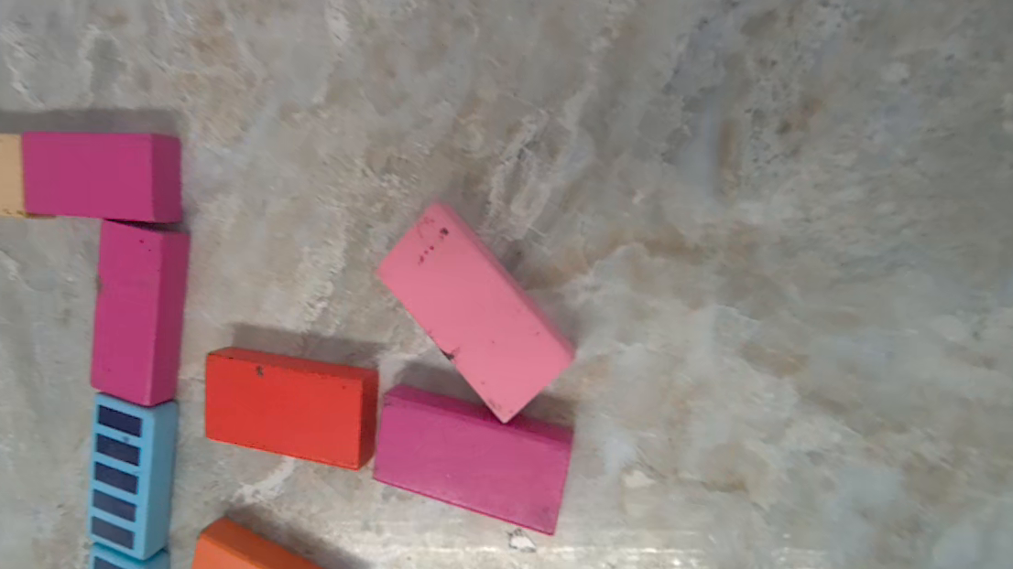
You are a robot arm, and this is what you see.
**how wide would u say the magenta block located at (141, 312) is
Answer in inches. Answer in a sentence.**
The width across the magenta block located at (141, 312) works out to 1.3 inches.

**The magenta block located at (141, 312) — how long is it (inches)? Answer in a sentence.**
Along its longest axis, the magenta block located at (141, 312) measures 2.5 inches.

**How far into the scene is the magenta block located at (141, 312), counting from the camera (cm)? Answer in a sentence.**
Measured from the camera, the magenta block located at (141, 312) is 22.6 centimetres away.

